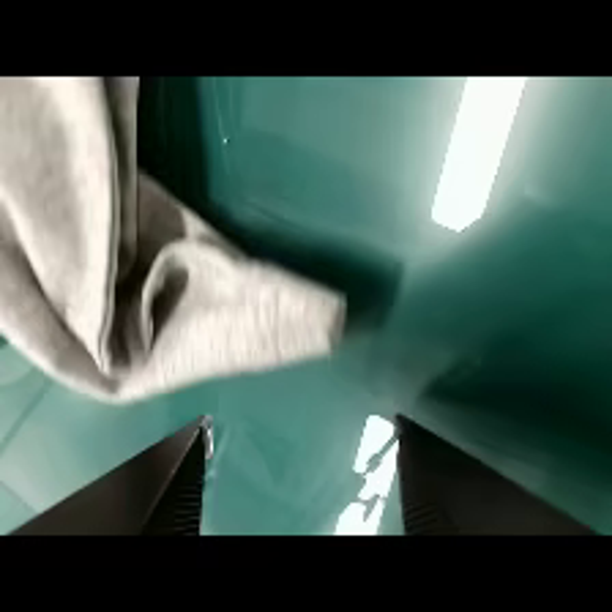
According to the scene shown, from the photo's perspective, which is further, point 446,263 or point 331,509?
point 331,509

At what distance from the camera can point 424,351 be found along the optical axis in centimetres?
13.2

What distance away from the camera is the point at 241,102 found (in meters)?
0.132

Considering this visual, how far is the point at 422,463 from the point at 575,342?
4.3 cm

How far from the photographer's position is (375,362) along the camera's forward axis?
0.142 metres

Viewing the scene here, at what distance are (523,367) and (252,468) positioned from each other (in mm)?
94

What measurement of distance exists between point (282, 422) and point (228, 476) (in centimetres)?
3.9

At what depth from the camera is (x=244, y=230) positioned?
0.148 m

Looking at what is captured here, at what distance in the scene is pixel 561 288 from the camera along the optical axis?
0.108m

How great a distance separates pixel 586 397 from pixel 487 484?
2.5 centimetres

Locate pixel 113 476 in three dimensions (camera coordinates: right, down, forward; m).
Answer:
(-0.031, 0.028, 0.127)

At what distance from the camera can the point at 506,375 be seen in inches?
4.83

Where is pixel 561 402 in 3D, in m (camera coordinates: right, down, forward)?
(0.056, 0.012, 0.118)

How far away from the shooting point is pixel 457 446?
141mm

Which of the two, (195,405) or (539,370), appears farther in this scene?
(195,405)

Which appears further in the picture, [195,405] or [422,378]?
[195,405]

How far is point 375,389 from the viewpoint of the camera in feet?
0.477

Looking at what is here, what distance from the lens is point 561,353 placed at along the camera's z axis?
114 mm

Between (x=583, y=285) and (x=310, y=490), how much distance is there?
0.320 ft

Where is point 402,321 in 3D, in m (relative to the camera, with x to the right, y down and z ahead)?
(0.029, -0.004, 0.132)
